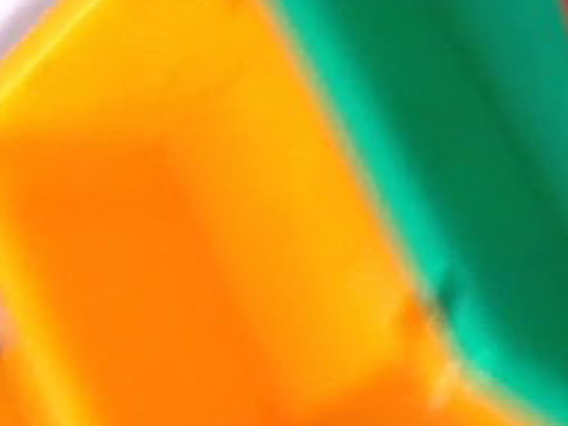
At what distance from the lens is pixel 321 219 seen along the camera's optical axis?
29.0 cm

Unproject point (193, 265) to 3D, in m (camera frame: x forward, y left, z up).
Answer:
(0.305, 0.030, -0.018)

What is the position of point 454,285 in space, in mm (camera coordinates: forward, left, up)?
(179, -36, -15)

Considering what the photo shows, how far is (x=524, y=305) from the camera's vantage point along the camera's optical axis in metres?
0.192

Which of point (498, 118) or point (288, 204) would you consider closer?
point (498, 118)

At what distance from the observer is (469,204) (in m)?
0.201

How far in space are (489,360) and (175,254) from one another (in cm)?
14.9

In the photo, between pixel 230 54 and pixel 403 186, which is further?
pixel 230 54

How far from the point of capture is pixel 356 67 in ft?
0.636

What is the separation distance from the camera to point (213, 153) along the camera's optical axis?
315 mm

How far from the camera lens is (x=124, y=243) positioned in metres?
0.289

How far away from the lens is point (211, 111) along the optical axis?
1.016 ft

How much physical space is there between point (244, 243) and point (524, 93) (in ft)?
0.373

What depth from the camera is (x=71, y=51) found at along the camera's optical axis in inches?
10.04

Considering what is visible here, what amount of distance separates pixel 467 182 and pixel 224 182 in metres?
0.124

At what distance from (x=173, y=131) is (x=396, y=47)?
11.6 cm

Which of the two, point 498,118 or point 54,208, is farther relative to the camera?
point 54,208

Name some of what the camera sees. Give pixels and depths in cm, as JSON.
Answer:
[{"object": "green bin", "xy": [449, 166], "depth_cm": 20.3}]
